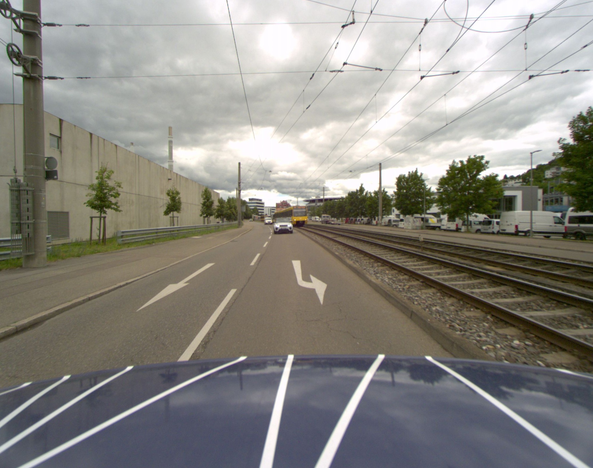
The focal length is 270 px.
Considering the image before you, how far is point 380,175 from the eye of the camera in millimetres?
46438

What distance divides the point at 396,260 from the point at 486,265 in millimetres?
2690

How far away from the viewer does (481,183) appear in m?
26.5

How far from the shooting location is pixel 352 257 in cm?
1031

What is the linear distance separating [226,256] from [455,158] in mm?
25915

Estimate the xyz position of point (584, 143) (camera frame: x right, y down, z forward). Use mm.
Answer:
(17445, -5508, 16351)

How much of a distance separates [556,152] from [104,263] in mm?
26042

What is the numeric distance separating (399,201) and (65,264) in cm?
3828

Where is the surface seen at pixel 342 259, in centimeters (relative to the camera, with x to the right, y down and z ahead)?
(159, 85, 936)

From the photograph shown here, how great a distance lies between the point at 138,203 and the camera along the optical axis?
79.0ft

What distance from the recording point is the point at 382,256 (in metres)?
10.7

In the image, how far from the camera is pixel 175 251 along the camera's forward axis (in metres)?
14.0

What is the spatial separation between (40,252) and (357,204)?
5854 cm

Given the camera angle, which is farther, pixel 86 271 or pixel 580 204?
pixel 580 204

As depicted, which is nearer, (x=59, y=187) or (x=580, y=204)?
(x=59, y=187)

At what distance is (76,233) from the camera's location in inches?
653

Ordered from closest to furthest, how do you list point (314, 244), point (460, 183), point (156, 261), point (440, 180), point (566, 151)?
point (156, 261)
point (314, 244)
point (566, 151)
point (460, 183)
point (440, 180)

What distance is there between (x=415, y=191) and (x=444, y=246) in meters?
26.8

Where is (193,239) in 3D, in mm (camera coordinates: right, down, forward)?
(-8055, 390, 20748)

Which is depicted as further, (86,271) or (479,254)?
(479,254)

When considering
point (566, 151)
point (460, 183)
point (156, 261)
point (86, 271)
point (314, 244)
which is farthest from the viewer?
point (460, 183)

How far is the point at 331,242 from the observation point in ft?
51.5

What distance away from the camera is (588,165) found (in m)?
16.5
